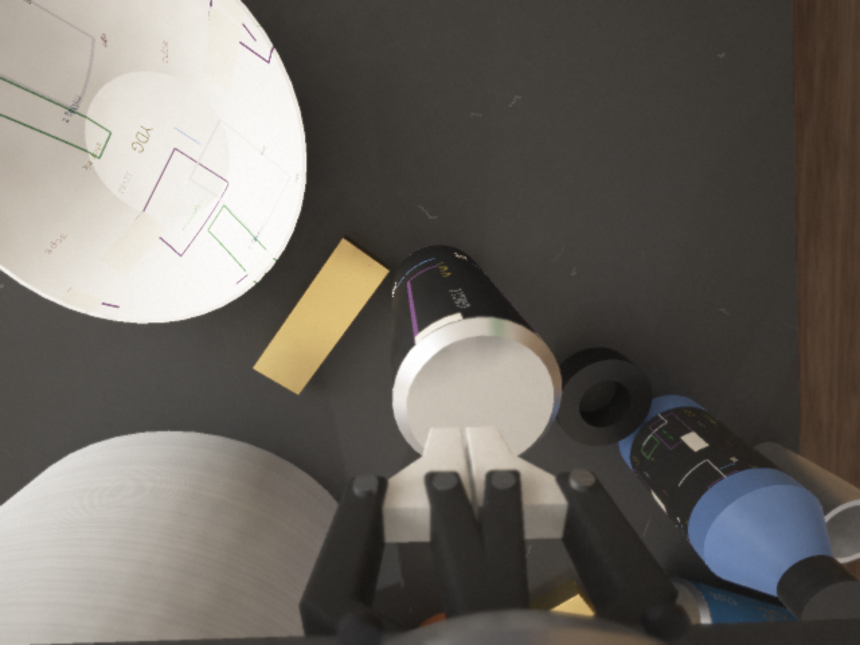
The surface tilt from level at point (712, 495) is 90 degrees.
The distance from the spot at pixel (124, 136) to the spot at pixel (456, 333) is 20.4 cm.
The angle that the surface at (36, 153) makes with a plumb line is 49 degrees.
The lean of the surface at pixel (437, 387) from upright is 90 degrees.
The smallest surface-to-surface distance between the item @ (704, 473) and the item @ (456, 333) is 13.0 cm.
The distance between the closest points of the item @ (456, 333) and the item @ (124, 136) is 5.4 cm.
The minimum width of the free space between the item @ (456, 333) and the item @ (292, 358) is 0.4 cm.
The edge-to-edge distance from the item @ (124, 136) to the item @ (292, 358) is 3.3 cm.
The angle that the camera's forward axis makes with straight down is 20 degrees.
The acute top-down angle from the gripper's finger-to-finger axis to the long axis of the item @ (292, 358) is 52 degrees.
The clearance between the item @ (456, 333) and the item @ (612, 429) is 6.6 cm.
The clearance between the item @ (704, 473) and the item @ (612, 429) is 0.5 cm.
